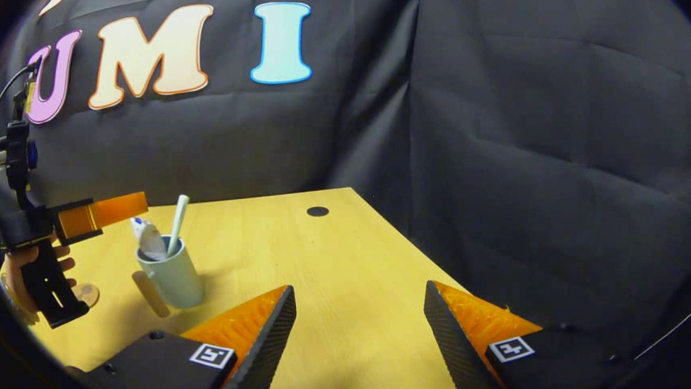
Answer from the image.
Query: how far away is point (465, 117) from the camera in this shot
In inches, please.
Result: 25.1in
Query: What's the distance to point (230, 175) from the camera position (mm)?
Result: 692mm
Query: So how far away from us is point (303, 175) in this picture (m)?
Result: 0.777m
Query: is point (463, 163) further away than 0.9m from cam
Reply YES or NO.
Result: NO
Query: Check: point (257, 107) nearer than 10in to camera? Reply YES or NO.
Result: NO
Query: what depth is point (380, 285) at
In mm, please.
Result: 371mm
